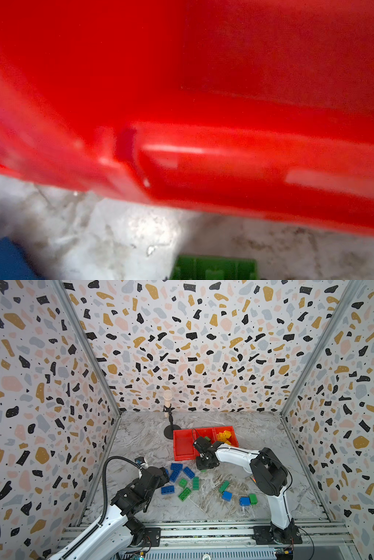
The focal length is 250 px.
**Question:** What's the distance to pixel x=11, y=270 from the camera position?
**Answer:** Roughly 10.2 cm from the viewpoint.

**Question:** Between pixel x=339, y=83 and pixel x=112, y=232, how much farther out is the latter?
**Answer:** That's about 3.0 cm.

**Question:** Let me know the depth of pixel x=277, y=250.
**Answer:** Maybe 8.8 cm.

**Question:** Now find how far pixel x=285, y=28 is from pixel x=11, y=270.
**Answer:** roughly 12.9 cm

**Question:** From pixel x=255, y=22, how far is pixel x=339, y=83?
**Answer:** ~3.1 cm

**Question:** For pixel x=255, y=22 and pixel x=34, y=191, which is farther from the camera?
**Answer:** I think pixel x=34, y=191.

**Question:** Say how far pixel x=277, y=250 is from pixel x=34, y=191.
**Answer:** Roughly 9.9 cm in a straight line.

